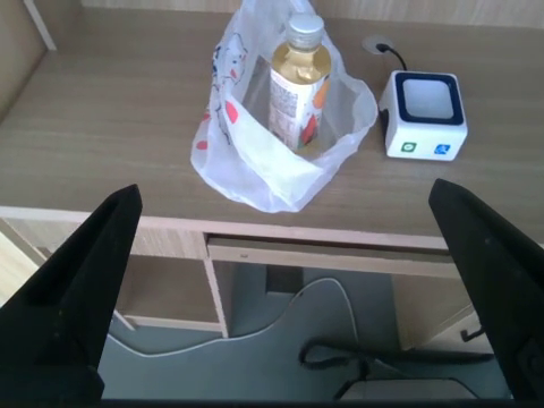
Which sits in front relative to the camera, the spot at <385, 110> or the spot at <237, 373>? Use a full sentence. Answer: Comparing the spot at <385, 110> with the spot at <237, 373>, the nearer to the camera is the spot at <385, 110>.
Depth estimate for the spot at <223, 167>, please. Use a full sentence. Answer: Along the camera's viewing axis, the spot at <223, 167> is 45.3 centimetres out.
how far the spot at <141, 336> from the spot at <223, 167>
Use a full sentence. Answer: The vector from the spot at <141, 336> to the spot at <223, 167> has a length of 78.4 centimetres.
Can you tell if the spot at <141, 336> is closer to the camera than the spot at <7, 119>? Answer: no
